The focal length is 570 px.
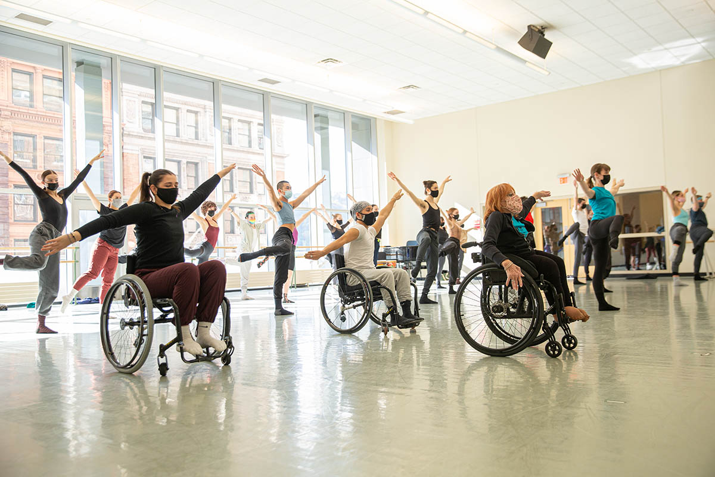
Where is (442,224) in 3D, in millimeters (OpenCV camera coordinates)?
(1135, -187, 7633)

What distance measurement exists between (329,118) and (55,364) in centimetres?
1169

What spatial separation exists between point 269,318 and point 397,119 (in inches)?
352

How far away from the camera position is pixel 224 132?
468 inches

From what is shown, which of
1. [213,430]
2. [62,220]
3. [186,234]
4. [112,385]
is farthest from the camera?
[186,234]

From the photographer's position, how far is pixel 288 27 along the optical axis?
28.1 feet

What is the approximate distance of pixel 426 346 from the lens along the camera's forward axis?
12.2 feet

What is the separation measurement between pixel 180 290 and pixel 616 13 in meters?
8.01

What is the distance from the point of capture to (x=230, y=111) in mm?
12109

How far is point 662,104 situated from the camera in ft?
37.3

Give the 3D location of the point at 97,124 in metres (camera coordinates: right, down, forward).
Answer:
(-4.47, -1.95, 9.81)

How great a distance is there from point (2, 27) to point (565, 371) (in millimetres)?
9620

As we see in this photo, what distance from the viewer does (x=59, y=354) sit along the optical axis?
3.87 meters

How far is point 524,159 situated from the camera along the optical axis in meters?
13.3

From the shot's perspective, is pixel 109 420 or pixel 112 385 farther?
pixel 112 385

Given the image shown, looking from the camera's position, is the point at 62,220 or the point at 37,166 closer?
the point at 62,220

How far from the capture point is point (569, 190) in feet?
41.3

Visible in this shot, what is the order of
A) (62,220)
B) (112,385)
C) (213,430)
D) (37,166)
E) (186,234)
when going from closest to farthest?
(213,430)
(112,385)
(62,220)
(37,166)
(186,234)

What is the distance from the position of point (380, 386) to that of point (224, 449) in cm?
98

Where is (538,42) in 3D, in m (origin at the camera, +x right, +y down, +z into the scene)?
(2.85, -3.08, 8.98)

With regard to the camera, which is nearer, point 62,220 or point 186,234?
point 62,220

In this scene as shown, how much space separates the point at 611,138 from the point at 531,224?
9.61m

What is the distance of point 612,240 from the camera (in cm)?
586
